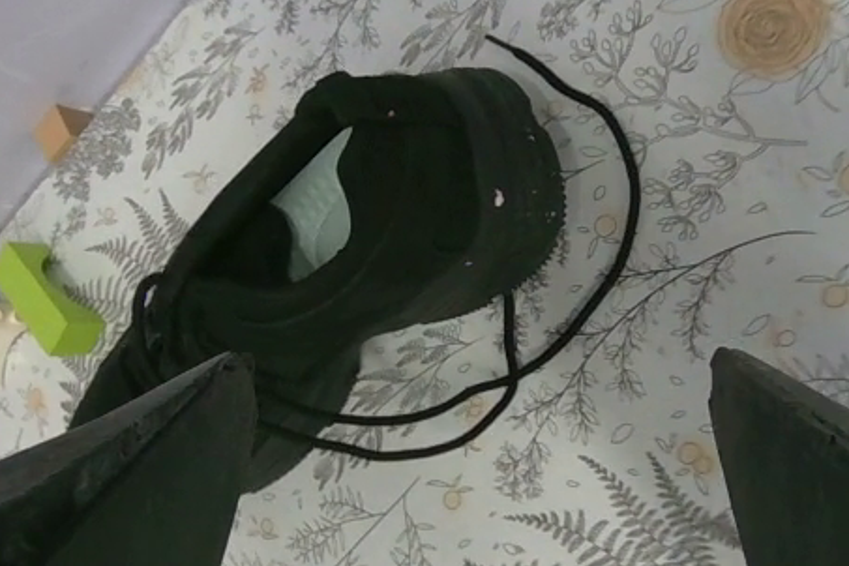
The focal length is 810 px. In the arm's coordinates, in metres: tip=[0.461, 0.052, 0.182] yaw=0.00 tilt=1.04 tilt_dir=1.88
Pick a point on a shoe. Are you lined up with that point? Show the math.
Shoe: pixel (387, 216)
Going straight down, the gripper lands at: (706, 357)
Offset right in the image ≈ -0.080 m
Offset up in the image ≈ 0.046 m
Image right, in the arm's axes = (cos(yaw), sin(yaw)) = (cos(0.00), sin(0.00)) = (1.000, 0.000)
Image up, in the arm's axes = (-sin(yaw), cos(yaw)) = (0.000, 1.000)
Move = offset right × image right + offset up × image up = -0.080 × (1.000, 0.000) + 0.046 × (0.000, 1.000) = (-0.080, 0.046) m
Target = tip + move = (0.461, 0.052) + (-0.080, 0.046) = (0.381, 0.098) m
Distance to move = √((-0.080)² + 0.046²) = 0.092 m
Lined up (within 0.02 m)? 0.092 ≥ 0.02, so no
